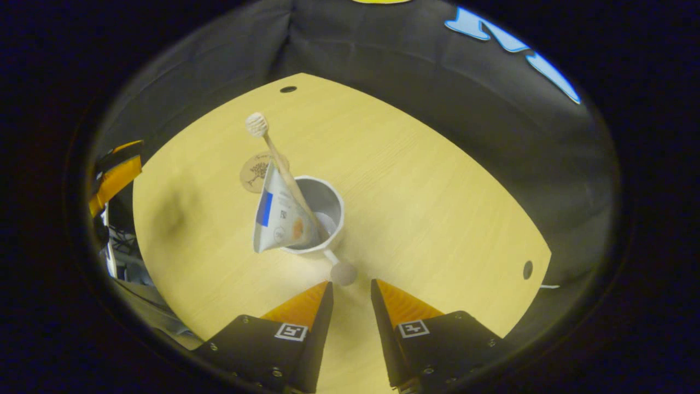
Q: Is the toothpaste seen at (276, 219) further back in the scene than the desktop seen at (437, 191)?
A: No
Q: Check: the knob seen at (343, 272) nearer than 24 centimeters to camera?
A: Yes
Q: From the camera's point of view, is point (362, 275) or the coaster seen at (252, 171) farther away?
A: The coaster seen at (252, 171)
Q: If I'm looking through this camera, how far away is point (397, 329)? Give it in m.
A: 0.064 meters
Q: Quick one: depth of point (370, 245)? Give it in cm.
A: 24.6 centimeters
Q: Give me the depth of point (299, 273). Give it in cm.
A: 21.9 centimeters
